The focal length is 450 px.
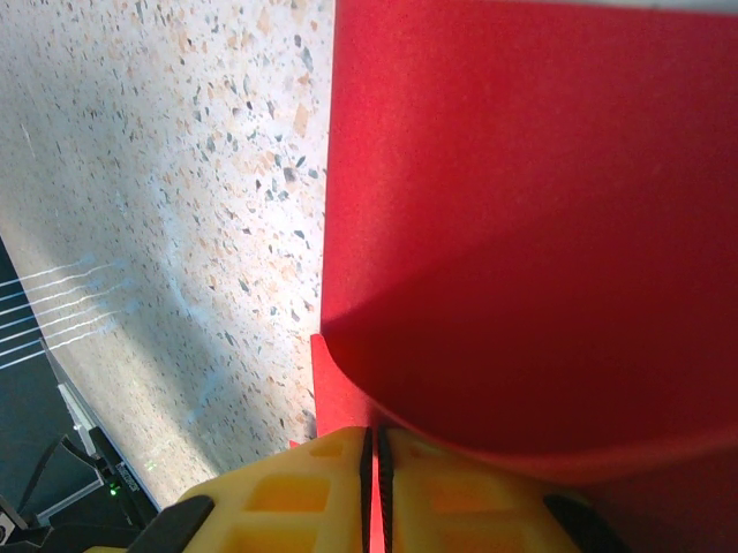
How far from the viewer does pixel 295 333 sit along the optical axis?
0.346ft

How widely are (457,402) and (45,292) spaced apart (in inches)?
17.83

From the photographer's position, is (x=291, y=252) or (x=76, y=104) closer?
(x=291, y=252)

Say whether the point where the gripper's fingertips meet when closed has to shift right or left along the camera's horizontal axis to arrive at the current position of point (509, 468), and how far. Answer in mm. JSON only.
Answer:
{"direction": "right", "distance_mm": 20}

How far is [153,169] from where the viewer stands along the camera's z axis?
131 millimetres

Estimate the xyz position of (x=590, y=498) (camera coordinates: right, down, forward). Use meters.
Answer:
(0.031, 0.031, 0.063)

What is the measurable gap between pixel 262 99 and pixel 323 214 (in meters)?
0.024

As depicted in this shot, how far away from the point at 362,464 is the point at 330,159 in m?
0.051

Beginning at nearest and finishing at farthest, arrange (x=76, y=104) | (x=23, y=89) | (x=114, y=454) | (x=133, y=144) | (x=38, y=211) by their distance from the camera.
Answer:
(x=133, y=144), (x=76, y=104), (x=23, y=89), (x=38, y=211), (x=114, y=454)

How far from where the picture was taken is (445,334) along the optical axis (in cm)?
7.1

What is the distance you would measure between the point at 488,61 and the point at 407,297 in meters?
0.037

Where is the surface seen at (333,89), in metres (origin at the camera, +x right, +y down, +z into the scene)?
(-0.006, -0.029, 0.069)

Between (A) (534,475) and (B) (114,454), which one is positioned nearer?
(A) (534,475)

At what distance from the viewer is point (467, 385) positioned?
0.071 m

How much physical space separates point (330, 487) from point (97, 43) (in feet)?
0.449

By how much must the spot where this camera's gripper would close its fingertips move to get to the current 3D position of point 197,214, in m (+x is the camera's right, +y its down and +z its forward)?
(-0.048, -0.052, 0.028)

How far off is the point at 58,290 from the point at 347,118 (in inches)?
14.69

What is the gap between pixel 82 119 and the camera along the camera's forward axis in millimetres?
160

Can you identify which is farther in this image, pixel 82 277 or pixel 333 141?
pixel 82 277

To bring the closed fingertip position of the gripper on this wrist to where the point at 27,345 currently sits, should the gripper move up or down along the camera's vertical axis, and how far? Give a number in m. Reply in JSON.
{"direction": "down", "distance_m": 0.052}

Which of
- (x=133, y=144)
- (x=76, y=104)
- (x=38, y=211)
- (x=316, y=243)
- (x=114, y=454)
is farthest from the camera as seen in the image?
(x=114, y=454)

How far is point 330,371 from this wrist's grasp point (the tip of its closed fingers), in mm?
19

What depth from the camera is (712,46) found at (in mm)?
38

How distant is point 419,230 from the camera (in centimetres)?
6.7

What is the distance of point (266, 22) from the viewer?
7.5 centimetres

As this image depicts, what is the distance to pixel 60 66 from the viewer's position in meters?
0.157

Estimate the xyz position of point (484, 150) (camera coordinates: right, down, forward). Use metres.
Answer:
(0.014, -0.016, 0.055)
